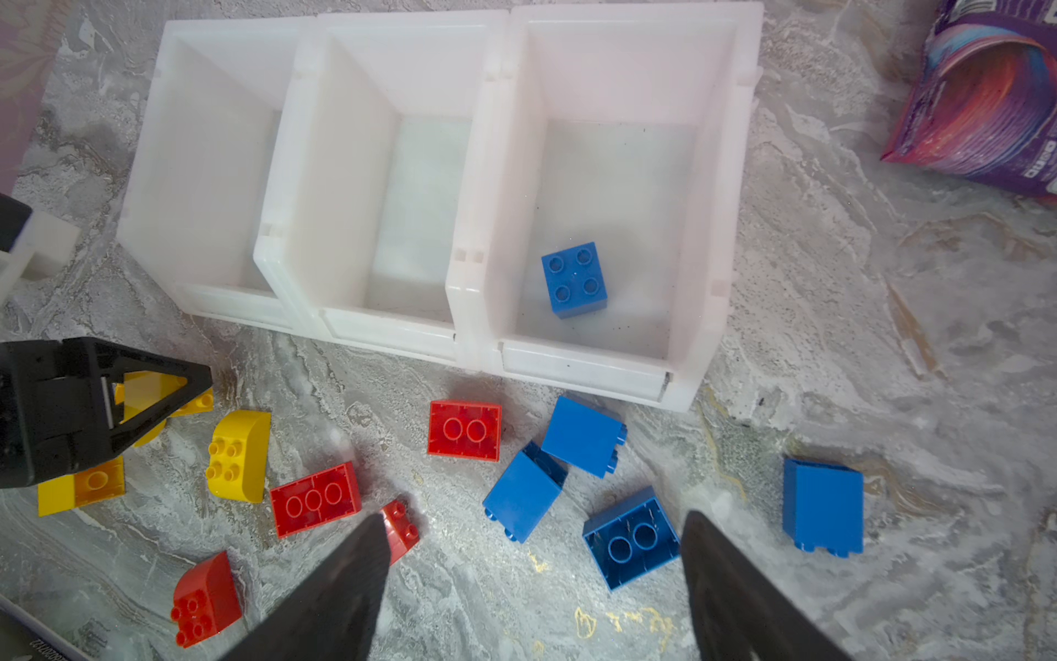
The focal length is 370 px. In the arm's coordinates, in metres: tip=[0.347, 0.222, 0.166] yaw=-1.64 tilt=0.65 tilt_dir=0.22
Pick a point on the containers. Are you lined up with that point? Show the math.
Containers: pixel (486, 171)
Going straight down, the gripper lands at: (573, 448)
Offset right in the picture: about -0.034 m
Offset up in the picture: about 0.134 m
Picture right, in the arm's axes = (cos(yaw), sin(yaw)) = (cos(-1.64), sin(-1.64)) = (-0.069, -0.998)
Picture up, in the arm's axes = (-sin(yaw), cos(yaw)) = (0.998, -0.069)
Move = offset right * picture right + offset up * picture up = -0.034 * (-0.069, -0.998) + 0.134 * (0.998, -0.069) = (0.136, 0.025) m
Goal = tip + move = (0.347, 0.222) + (0.136, 0.025) = (0.483, 0.247) m
Distance to move = sqrt(0.136^2 + 0.025^2) = 0.138 m
Lined up (within 0.02 m)? 0.138 >= 0.02, so no
